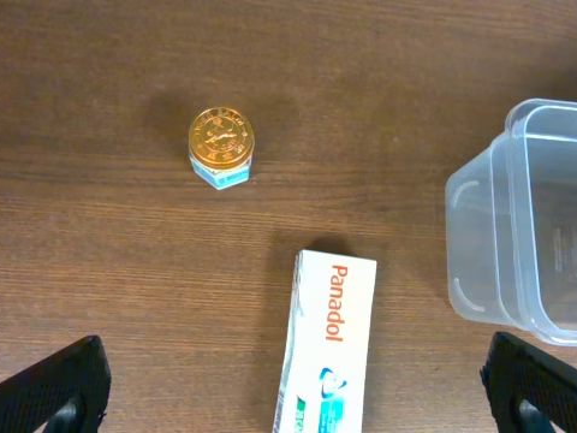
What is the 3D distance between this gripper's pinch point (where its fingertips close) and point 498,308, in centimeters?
17.7

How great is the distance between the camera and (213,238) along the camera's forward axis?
0.28 m

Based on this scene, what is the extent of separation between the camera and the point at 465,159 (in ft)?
1.03

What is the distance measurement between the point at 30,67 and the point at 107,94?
5.9cm

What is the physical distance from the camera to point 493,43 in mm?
343

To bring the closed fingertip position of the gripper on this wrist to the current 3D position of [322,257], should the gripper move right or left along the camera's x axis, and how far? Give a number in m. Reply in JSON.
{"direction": "right", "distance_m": 0.020}

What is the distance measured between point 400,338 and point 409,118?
0.17 metres

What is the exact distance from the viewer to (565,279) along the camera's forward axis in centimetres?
29.6

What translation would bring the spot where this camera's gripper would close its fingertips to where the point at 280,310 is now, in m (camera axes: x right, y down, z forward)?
(-0.007, 0.031, 0.175)

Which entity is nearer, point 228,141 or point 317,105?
point 228,141

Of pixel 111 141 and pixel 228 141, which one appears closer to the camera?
pixel 228 141

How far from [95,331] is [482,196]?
26.5cm

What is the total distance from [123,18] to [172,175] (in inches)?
5.41

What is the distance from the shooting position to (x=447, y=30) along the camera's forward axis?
34.1 centimetres

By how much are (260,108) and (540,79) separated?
0.25 meters

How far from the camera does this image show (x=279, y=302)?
271 millimetres

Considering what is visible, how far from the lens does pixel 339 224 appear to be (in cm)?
28.9

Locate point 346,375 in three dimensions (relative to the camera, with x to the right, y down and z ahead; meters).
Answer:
(0.035, 0.096, 0.234)

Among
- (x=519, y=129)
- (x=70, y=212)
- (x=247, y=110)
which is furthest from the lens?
(x=247, y=110)

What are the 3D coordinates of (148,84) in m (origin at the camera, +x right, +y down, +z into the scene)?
(-0.106, -0.100, 0.300)

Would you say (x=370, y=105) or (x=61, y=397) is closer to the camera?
(x=61, y=397)

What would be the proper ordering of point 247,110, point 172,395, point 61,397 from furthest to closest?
point 247,110 > point 172,395 > point 61,397

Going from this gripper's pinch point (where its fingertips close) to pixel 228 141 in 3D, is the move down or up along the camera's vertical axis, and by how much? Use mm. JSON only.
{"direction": "up", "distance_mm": 80}

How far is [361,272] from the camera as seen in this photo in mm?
252

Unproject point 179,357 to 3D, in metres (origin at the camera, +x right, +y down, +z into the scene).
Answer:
(-0.071, 0.092, 0.257)

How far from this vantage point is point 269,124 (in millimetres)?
302

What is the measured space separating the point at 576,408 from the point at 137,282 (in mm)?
251
